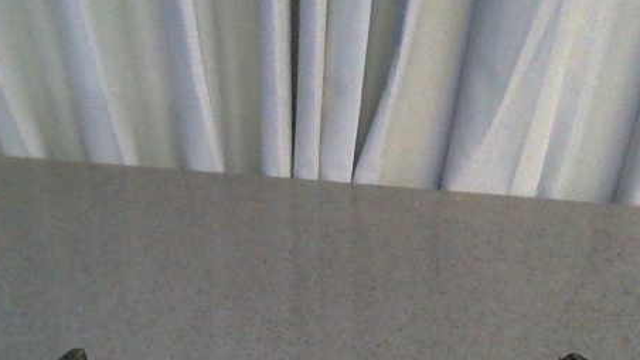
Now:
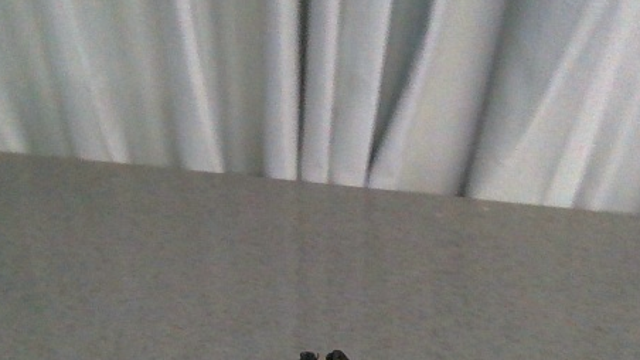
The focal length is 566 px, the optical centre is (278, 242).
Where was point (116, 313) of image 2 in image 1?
[133, 285]
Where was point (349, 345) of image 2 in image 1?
[337, 307]
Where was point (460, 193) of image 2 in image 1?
[436, 187]
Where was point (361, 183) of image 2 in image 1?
[348, 179]
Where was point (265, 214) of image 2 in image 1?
[262, 205]
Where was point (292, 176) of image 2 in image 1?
[286, 174]
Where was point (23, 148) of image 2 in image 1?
[42, 154]
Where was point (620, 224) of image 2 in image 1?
[577, 210]
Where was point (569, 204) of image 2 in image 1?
[532, 194]
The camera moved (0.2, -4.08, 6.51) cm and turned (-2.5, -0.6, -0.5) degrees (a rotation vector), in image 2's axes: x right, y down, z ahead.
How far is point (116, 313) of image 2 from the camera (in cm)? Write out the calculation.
Match in image 1: (133, 285)
Lens distortion: small
Corrected for the turn = (133, 285) rotated by (2.5, 0.6, 0.5) degrees = (139, 259)
Shift in y = 259 - 313 = -54 px
Pixels from centre = 259 - 242 = 17 px
Depth = (focal length * move down - pixels from centre * move ahead) / shift = (566 * (-4.08) - 17 * 6.51) / (-54) = (-2309.28 - 110.67) / (-54) = -2419.95 / (-54) = 44.8 cm
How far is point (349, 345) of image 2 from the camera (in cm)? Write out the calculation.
Match in image 1: (337, 307)
Lens distortion: small
Corrected for the turn = (337, 307) rotated by (2.5, 0.6, 0.5) degrees = (342, 283)
Shift in y = 283 - 345 = -62 px
Pixels from centre = 283 - 242 = 41 px
Depth = (focal length * move down - pixels from centre * move ahead) / shift = (566 * (-4.08) - 41 * 6.51) / (-62) = (-2309.28 - 266.91) / (-62) = -2576.19 / (-62) = 41.6 cm
